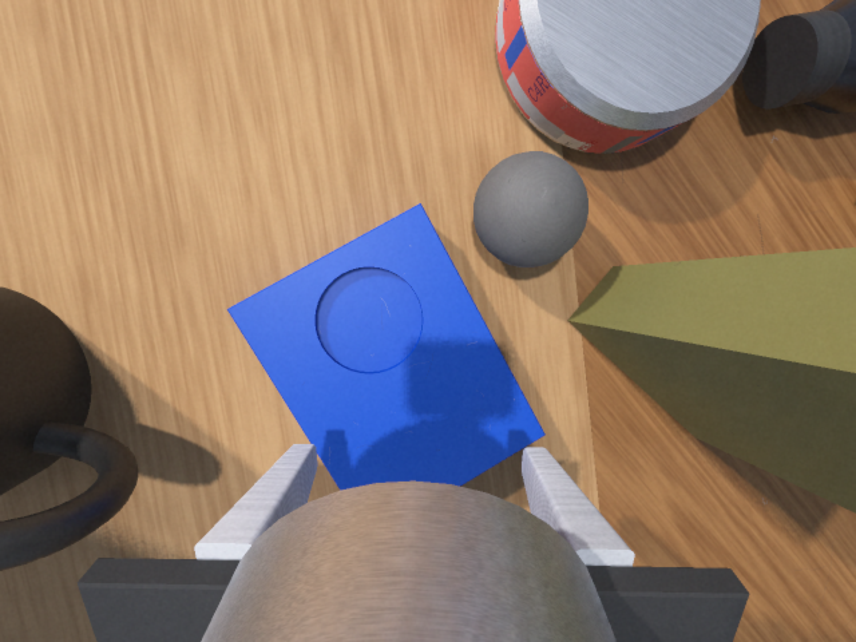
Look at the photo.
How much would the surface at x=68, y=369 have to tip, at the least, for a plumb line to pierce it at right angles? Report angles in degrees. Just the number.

89

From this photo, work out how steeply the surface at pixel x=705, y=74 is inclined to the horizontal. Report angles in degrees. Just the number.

0

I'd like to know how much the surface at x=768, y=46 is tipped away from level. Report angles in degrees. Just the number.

90

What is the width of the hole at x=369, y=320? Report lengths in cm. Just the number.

3.8

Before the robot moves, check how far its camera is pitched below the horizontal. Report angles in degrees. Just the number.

81

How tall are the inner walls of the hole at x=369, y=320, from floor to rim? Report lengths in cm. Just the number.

0.4

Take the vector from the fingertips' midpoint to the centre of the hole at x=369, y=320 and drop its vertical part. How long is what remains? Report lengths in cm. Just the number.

3.8

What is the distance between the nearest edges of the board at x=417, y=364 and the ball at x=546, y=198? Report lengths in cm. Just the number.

1.3

